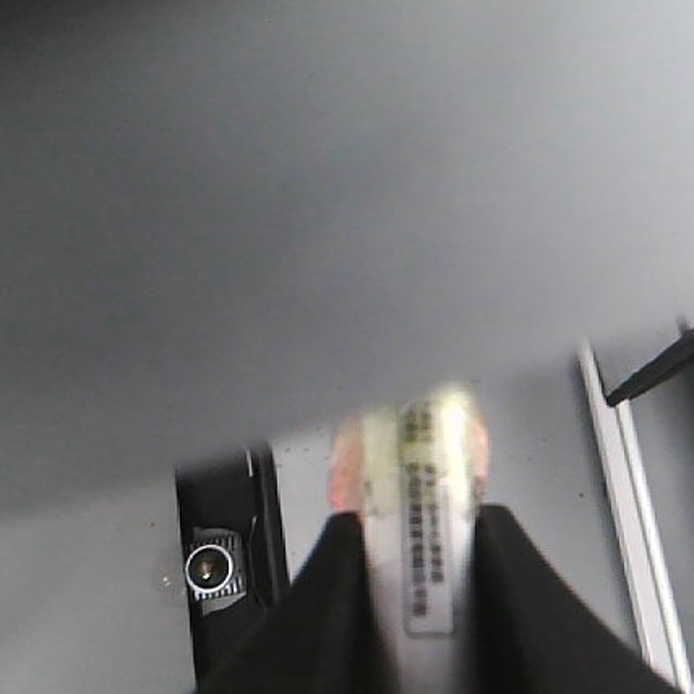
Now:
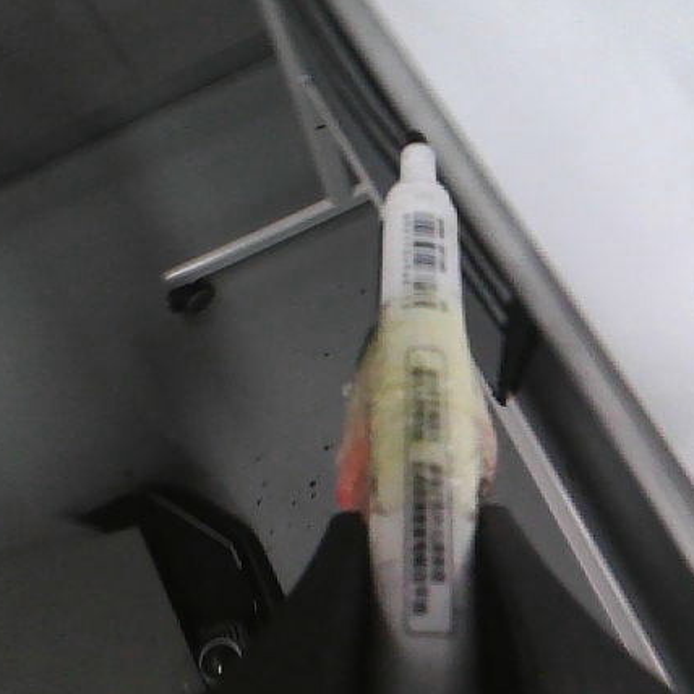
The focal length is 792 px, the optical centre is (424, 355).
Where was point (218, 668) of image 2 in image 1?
[205, 576]
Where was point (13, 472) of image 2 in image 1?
hidden
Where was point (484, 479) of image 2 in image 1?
moved
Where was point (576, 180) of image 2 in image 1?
out of view
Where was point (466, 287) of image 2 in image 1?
hidden
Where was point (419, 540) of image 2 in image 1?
moved
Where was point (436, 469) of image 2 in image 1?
moved
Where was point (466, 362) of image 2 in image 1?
moved
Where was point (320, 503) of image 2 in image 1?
hidden
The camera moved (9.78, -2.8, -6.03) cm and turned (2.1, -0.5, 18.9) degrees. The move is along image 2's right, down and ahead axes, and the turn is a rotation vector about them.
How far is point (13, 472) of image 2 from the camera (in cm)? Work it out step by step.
Match in image 1: hidden, so can't triangulate
Depth by eye: about 117.5 cm
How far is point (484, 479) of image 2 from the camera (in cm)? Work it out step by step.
Match in image 1: it moved, so can't triangulate
Depth by eye: about 11.9 cm
